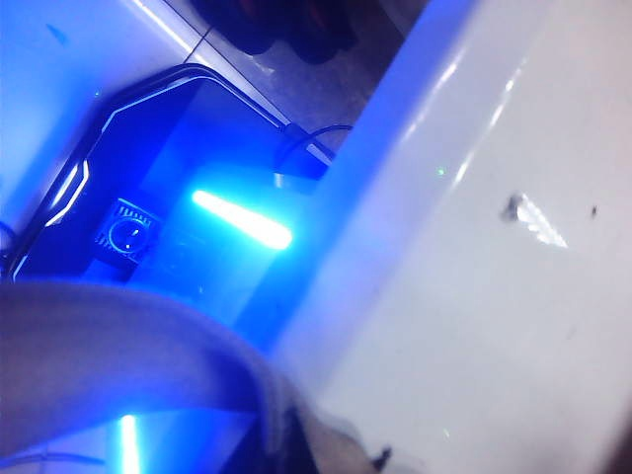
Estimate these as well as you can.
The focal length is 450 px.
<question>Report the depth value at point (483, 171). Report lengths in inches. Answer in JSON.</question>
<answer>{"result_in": 4.5}</answer>
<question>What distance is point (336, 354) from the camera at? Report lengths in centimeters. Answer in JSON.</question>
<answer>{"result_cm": 10.6}</answer>
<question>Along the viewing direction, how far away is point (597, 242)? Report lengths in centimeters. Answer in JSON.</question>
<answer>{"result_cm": 15.0}</answer>
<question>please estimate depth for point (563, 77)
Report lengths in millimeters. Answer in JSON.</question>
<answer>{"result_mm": 121}</answer>
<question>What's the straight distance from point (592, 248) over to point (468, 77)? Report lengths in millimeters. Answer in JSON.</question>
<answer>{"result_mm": 80}</answer>
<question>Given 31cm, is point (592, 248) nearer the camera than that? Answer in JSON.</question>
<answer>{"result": true}</answer>
